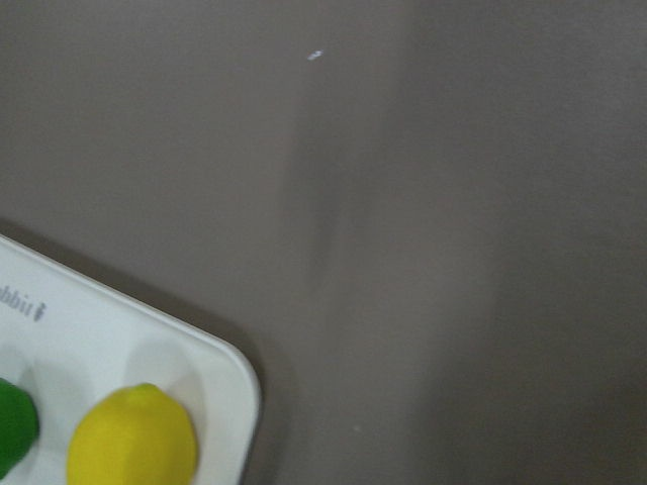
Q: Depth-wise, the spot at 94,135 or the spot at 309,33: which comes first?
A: the spot at 309,33
